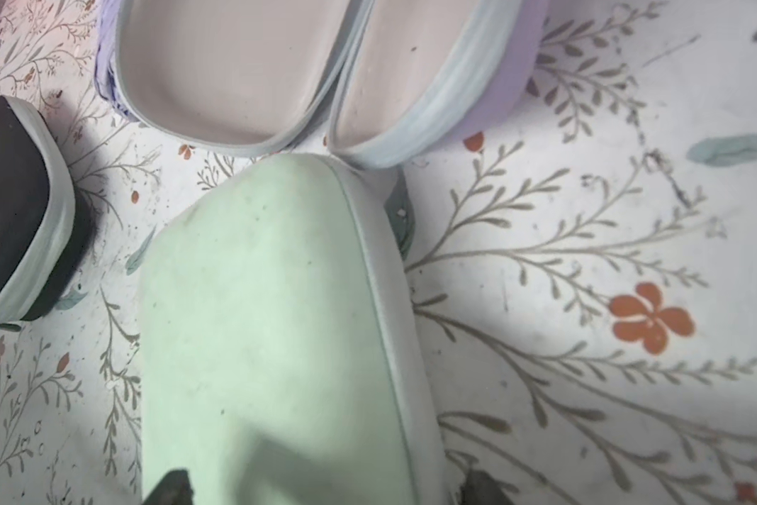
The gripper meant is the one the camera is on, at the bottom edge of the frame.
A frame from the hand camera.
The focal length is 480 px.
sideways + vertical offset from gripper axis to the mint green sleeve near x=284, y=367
Left by 0.4in and up by 0.8in
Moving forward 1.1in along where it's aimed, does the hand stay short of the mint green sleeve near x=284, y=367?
No
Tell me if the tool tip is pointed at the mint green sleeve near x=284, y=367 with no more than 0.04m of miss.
Yes
